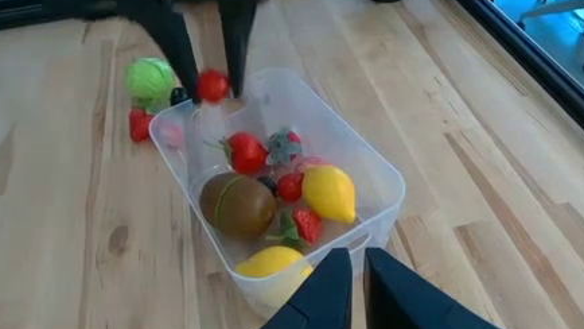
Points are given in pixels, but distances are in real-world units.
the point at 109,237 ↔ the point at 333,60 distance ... 34 cm
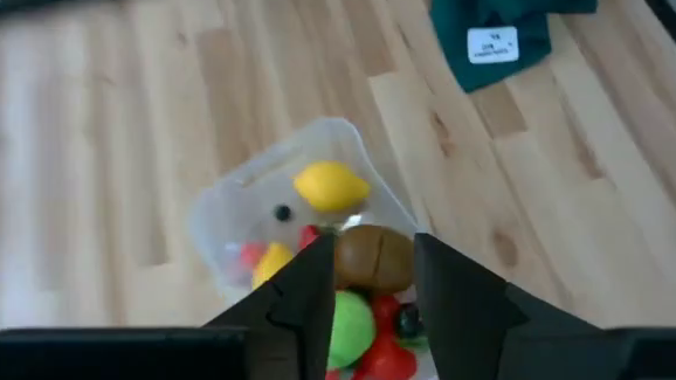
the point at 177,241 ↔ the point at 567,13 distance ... 45 cm
